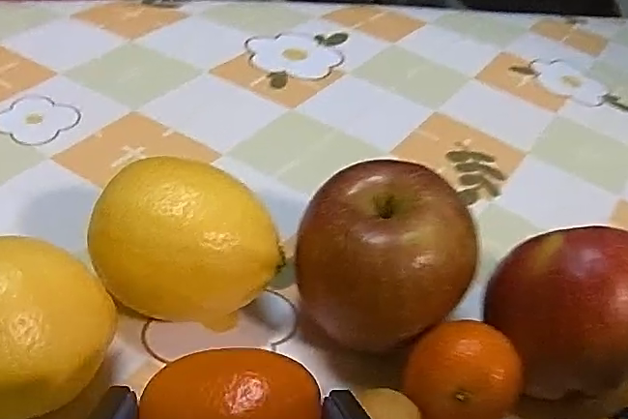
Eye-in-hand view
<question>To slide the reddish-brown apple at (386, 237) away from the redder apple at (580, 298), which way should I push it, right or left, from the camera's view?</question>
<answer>left</answer>
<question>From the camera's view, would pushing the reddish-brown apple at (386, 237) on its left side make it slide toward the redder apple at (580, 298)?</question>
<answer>yes</answer>
